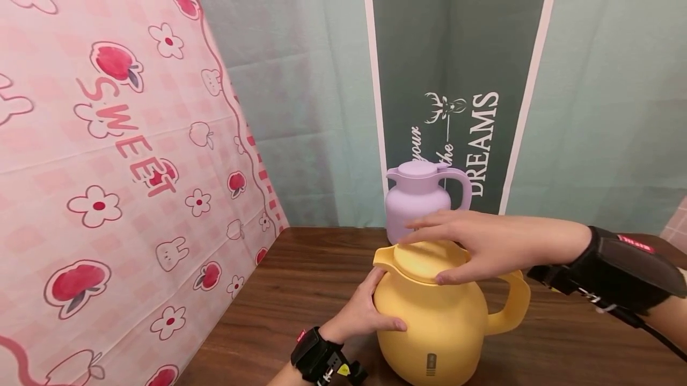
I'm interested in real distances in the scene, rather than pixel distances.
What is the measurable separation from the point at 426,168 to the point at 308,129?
31.1cm

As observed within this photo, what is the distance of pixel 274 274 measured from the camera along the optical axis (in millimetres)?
654

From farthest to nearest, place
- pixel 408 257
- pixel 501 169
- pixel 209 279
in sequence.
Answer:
pixel 501 169 → pixel 209 279 → pixel 408 257

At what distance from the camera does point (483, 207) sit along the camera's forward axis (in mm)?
680

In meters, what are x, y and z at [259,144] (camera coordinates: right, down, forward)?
(-0.219, -0.149, 0.682)

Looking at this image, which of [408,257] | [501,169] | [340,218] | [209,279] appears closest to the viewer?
[408,257]

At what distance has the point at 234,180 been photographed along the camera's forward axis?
0.619 meters

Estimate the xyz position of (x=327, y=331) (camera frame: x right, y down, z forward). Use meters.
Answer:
(-0.015, 0.224, 0.361)

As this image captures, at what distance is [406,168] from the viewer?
0.587 metres

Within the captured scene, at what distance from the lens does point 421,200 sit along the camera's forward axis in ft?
1.894

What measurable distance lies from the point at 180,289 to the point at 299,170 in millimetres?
415

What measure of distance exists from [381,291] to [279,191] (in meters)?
0.513

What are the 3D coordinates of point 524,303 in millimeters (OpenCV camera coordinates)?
(238, 156, 315)

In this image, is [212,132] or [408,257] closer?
[408,257]

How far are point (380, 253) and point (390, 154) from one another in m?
0.387

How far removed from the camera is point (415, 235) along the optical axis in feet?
0.995

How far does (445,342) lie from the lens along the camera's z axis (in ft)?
1.000

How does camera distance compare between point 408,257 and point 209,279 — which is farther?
point 209,279

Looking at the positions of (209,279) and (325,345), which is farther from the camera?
(209,279)

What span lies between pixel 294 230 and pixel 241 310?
0.322 m

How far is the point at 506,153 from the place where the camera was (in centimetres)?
59.3

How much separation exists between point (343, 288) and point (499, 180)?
49.3cm

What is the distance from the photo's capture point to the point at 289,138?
65.9cm
